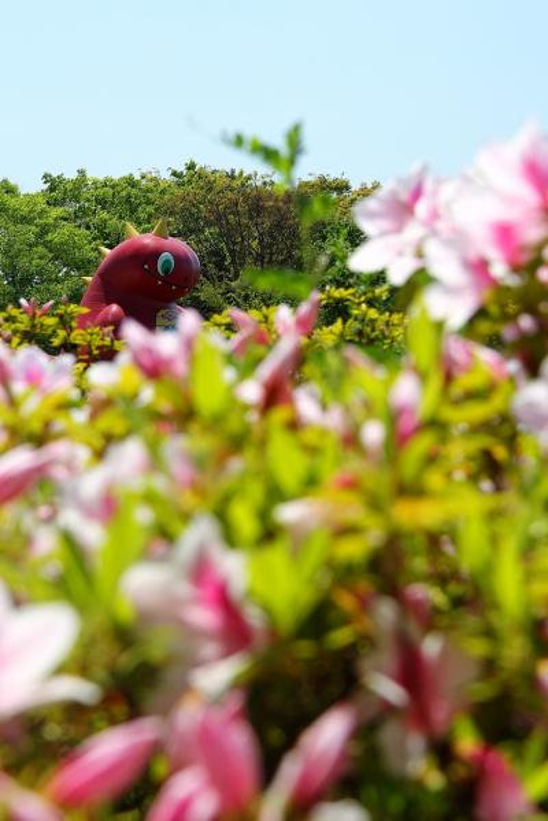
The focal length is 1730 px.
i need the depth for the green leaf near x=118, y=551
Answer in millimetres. Roughly 551 millimetres.
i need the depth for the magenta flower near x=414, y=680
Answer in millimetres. Roughly 572 millimetres.
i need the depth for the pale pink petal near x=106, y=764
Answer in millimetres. Roughly 527 millimetres.
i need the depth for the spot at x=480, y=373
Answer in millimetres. Roughly 701 millimetres.
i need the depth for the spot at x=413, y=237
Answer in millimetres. Roughly 843 millimetres.
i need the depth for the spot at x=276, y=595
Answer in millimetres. Roughly 541 millimetres.
